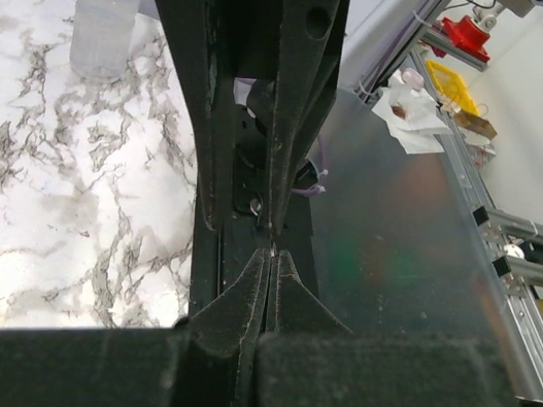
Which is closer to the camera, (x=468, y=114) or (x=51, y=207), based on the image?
(x=51, y=207)

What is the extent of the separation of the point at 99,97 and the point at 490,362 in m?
0.555

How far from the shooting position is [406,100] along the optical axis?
33.33 inches

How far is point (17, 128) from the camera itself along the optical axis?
43.8 cm

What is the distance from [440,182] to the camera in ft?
2.558

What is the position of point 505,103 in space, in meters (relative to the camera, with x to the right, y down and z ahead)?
(1.476, -0.631, 2.471)

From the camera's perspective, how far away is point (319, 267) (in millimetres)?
516

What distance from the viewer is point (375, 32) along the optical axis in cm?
42.4

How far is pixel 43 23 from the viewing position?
54.4 cm

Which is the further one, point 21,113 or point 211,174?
point 21,113

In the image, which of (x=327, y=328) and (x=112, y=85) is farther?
(x=112, y=85)

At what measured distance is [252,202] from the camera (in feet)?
1.705

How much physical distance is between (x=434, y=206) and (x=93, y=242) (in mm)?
570

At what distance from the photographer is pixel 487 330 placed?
1.960 feet

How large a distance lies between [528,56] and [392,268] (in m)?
2.511

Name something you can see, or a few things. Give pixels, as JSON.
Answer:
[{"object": "clear cup", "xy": [107, 19]}]

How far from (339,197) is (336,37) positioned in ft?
1.524

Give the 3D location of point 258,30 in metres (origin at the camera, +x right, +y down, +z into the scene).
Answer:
(-0.005, -0.071, 0.165)
